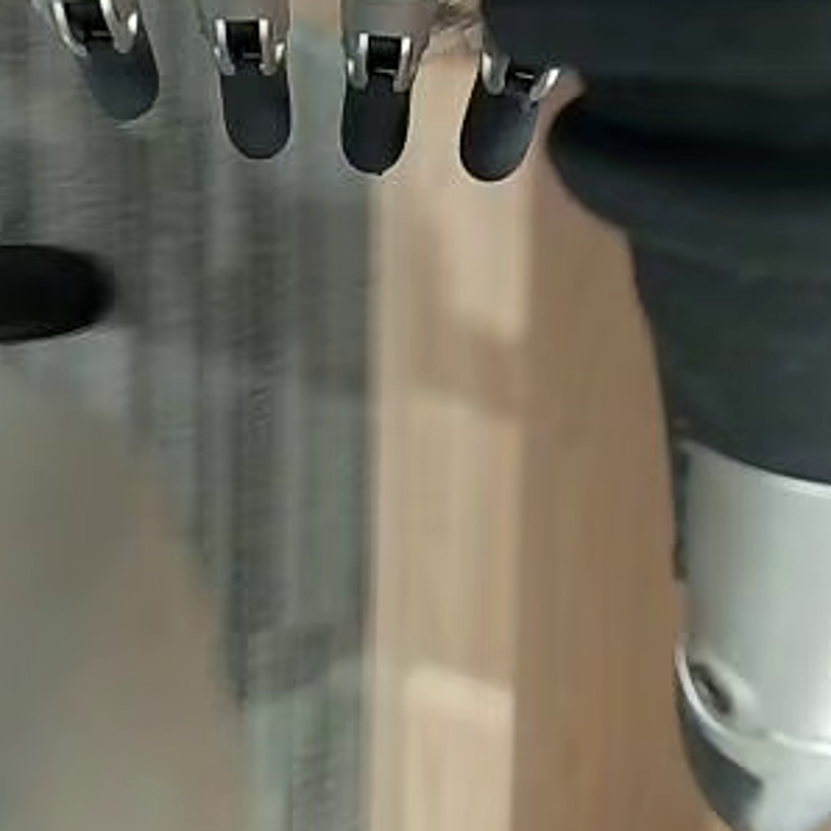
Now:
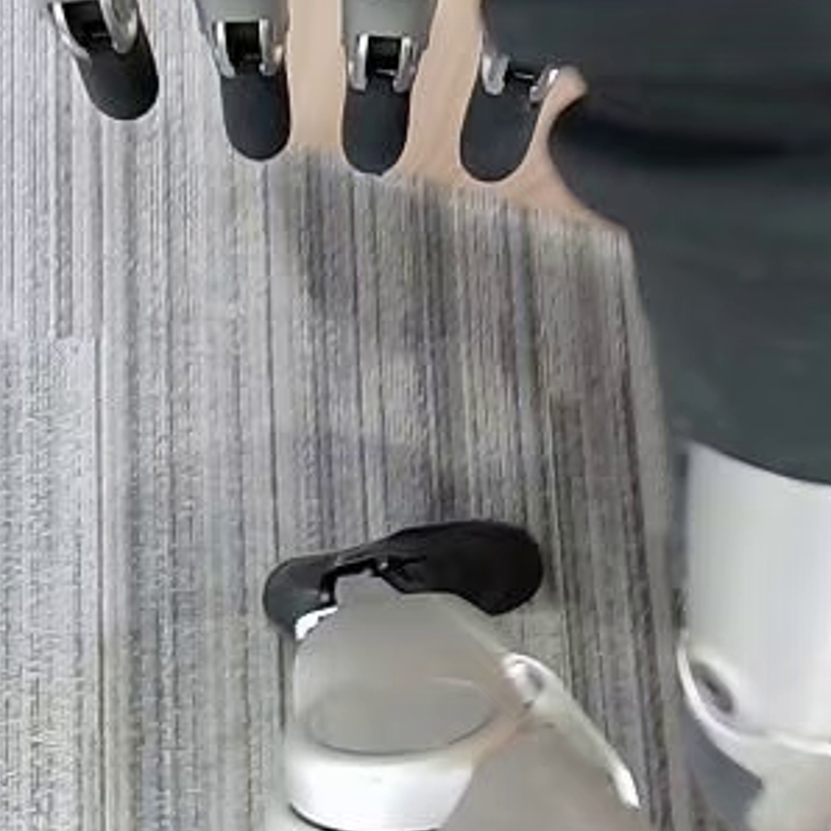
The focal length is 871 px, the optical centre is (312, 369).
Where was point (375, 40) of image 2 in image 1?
on the gripper
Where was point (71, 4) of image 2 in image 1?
on the gripper
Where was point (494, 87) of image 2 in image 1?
on the gripper
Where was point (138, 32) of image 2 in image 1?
on the gripper
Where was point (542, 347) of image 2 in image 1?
hidden
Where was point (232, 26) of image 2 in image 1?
on the gripper
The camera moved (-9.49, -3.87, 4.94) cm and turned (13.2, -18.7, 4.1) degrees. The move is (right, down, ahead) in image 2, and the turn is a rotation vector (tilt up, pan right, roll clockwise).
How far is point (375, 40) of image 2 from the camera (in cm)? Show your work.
Match in image 1: it moves with the camera, so can't triangulate
Depth ≈ 16.4 cm
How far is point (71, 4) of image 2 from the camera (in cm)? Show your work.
Match in image 1: it moves with the camera, so can't triangulate
Depth ≈ 14.4 cm
